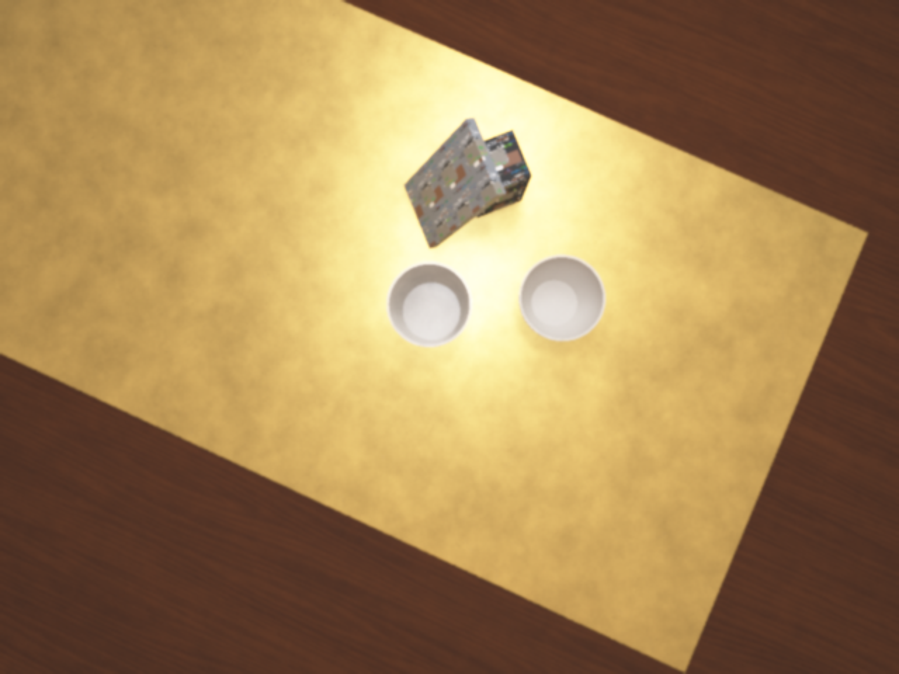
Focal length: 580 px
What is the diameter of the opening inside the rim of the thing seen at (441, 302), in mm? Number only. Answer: 119
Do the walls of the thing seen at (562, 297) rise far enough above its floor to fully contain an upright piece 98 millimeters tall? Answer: no
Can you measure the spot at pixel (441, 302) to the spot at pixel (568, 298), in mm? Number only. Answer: 206
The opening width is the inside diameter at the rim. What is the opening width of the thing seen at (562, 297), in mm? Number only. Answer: 125
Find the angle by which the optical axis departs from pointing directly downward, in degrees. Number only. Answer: 4
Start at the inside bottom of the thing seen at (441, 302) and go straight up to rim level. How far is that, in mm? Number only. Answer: 97
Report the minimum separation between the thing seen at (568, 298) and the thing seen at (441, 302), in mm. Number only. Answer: 74
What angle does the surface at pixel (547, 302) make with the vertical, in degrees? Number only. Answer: 90
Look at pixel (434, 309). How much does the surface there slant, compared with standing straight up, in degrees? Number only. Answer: 90
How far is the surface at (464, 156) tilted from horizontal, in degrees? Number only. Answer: 57
